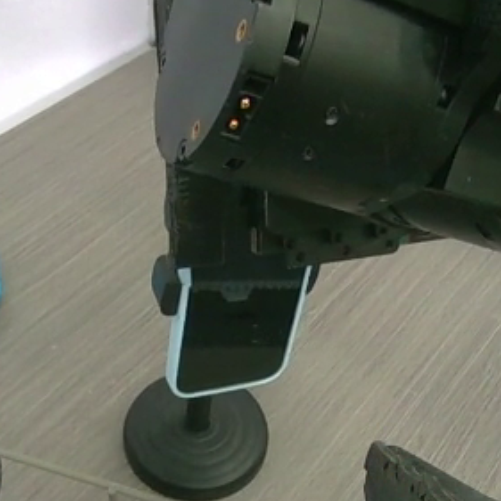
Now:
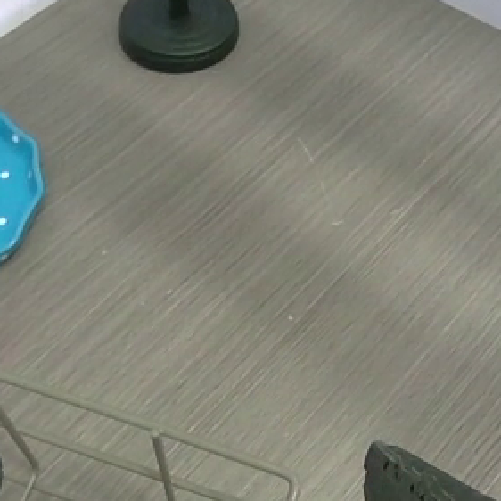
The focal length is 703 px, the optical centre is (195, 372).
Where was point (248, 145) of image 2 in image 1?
hidden
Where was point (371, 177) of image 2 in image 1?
hidden
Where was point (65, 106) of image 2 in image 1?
[18, 218]
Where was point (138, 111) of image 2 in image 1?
[84, 224]
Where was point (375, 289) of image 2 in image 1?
[295, 379]
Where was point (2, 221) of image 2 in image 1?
out of view
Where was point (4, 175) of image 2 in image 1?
out of view
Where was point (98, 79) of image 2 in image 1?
[49, 196]
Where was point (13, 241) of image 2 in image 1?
out of view
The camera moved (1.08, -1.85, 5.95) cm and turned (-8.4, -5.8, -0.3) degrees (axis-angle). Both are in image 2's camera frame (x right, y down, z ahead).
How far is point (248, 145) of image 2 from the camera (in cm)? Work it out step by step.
Match in image 1: hidden, so can't triangulate
Estimated depth ≈ 58.8 cm
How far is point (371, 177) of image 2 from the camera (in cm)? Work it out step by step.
Match in image 1: hidden, so can't triangulate
Estimated depth ≈ 56.5 cm
